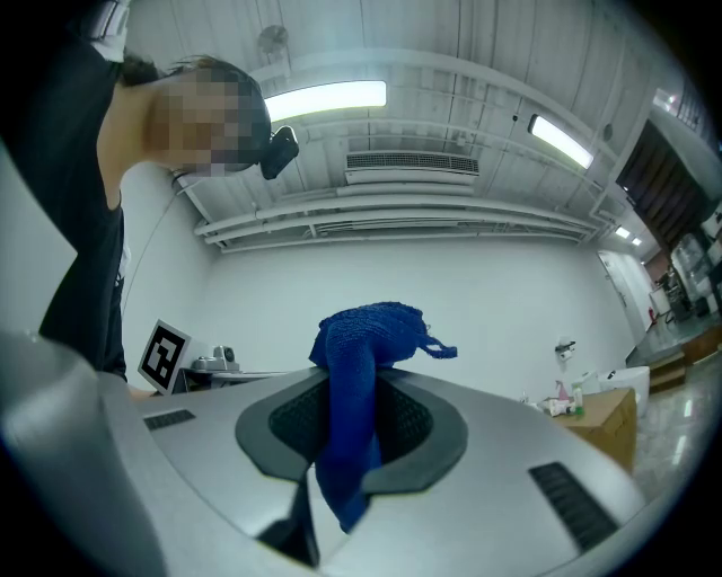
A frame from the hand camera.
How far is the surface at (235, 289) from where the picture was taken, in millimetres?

I'd say 1712 millimetres.

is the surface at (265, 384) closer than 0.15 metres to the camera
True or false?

True.

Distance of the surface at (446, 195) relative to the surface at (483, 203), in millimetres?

429 millimetres

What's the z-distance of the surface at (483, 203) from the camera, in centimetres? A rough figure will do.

The surface at (483, 203) sits about 143 centimetres away.

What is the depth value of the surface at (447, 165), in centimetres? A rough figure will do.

Close to 126 centimetres.

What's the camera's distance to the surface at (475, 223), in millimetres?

I'd estimate 1847 millimetres.

